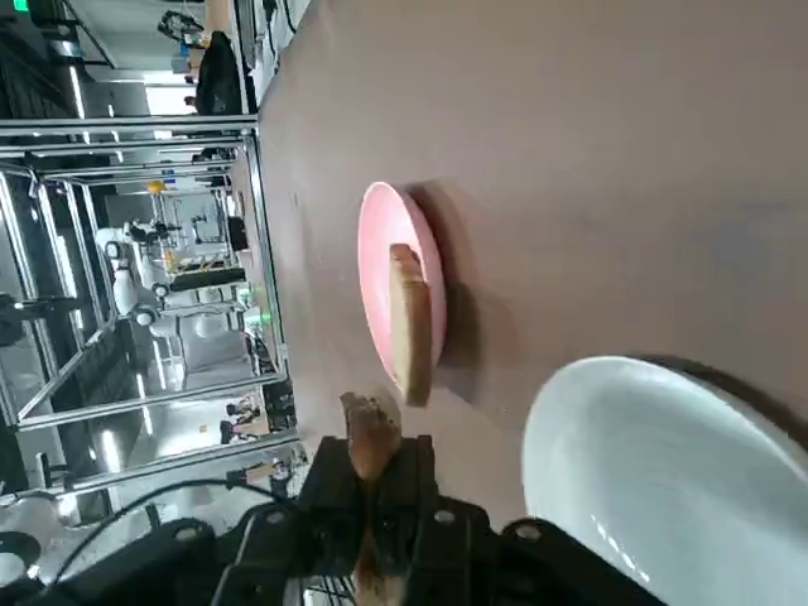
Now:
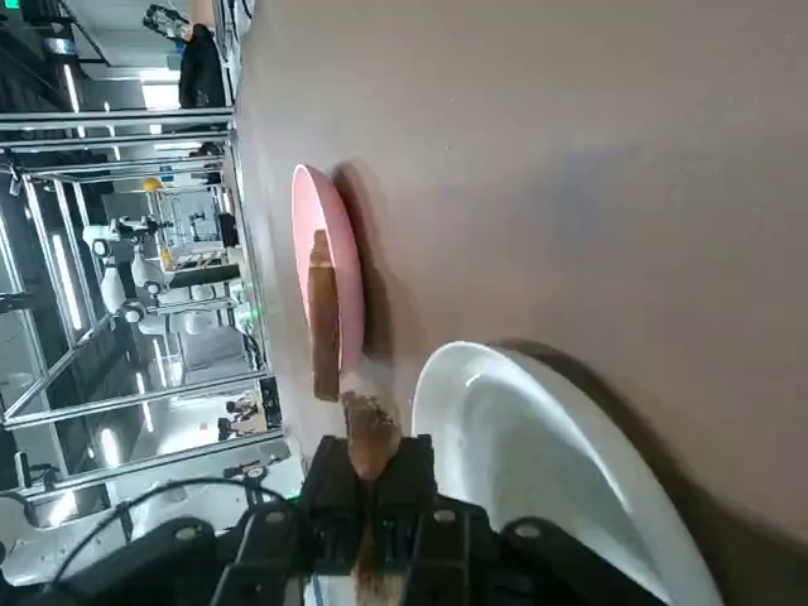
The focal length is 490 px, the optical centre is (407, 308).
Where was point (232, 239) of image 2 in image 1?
[241, 242]
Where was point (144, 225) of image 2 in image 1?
[153, 228]
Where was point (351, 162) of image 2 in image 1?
[437, 181]
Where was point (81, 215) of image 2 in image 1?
[89, 217]
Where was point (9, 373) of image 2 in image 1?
[14, 374]
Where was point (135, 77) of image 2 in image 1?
[139, 80]
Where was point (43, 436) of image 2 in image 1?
[46, 438]
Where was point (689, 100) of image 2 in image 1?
out of view
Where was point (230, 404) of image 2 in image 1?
[231, 407]
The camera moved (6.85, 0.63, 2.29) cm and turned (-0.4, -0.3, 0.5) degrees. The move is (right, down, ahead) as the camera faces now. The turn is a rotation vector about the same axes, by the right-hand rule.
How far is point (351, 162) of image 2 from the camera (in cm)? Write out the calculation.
Same point in image 1: (437, 181)
Lens distortion: small
Without the rotation = (437, 181) rotated by (0.4, 0.3, -0.5) degrees = (439, 177)
Shift in x = 439 - 351 = 88 px
Pixels from centre = 439 - 407 = 32 px
Depth = (focal length * move right - pixels from centre * move ahead) / shift = (490 * 6.85 - 32 * 2.29) / 88 = (3356.5 - 73.28) / 88 = 3283.22 / 88 = 37.3 cm
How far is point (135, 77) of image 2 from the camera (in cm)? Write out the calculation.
Same point in image 1: (139, 80)
Lens distortion: small
Without the rotation = (139, 80) rotated by (0.4, 0.3, -0.5) degrees = (139, 79)
Shift in x = 139 - 135 = 4 px, too small to triangulate
Estimated depth ~ 621.9 cm
